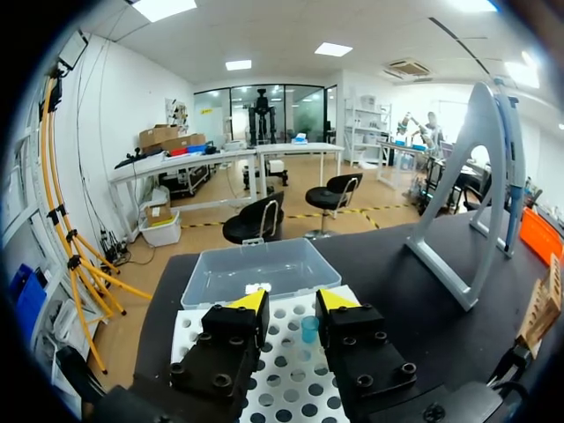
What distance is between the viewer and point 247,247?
219 mm

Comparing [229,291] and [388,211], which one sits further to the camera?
[388,211]

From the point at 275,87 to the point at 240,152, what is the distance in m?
4.61

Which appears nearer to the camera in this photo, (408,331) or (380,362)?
(380,362)

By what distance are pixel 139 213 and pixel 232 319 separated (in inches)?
84.66

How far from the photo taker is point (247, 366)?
0.06 metres

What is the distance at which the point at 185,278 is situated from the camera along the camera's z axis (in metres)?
0.22

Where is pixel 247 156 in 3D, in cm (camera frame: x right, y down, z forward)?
(-35.9, -52.3, 142.9)

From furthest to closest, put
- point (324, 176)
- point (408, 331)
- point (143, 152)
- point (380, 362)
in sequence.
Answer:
1. point (324, 176)
2. point (143, 152)
3. point (408, 331)
4. point (380, 362)

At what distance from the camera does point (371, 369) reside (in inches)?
1.87

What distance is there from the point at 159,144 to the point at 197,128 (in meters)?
3.11

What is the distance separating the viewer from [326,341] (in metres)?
0.07

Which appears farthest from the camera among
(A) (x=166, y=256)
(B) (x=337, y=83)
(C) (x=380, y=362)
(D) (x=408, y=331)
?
(B) (x=337, y=83)

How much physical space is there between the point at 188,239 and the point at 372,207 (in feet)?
7.00

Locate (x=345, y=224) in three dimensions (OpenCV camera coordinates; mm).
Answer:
(545, 35, 1859)

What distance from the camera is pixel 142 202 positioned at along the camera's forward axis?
6.691ft

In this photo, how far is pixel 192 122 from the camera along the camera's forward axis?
4.27 m

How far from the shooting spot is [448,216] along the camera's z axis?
14.55 inches

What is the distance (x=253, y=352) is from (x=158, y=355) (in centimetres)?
14.7

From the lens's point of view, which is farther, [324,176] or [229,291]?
[324,176]

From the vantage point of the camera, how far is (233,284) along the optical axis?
0.20 metres

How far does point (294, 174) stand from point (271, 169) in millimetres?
660

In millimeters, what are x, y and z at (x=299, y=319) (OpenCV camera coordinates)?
(5, 63, 108)
